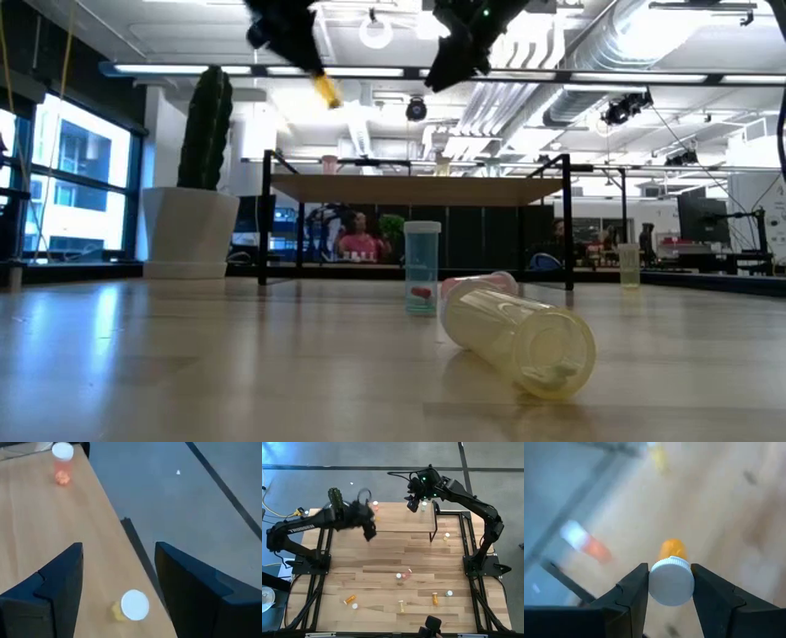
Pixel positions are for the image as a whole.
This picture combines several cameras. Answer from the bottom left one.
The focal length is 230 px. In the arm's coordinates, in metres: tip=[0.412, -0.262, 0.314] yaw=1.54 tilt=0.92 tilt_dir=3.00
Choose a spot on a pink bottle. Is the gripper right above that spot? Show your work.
Pink bottle: at (61, 465)
Where the gripper would land: (87, 608)
Gap right in the image ≈ -0.043 m
Gap up in the image ≈ 0.168 m
Image right, in the arm's axes = (cos(yaw), sin(yaw)) = (cos(1.54), sin(1.54)) = (0.031, 1.000)
Image up, in the arm's axes = (-sin(yaw), cos(yaw)) = (-1.000, 0.031)
Move = gap right × image right + gap up × image up = -0.043 × (0.031, 1.000) + 0.168 × (-1.000, 0.031) = (-0.169, -0.038) m
Goal = tip + move = (0.412, -0.262) + (-0.169, -0.038) = (0.243, -0.300) m
Length of the move = √((-0.169)² + (-0.038)²) = 0.173 m
Lined up (within 0.02 m)? 0.173 ≥ 0.02, so no
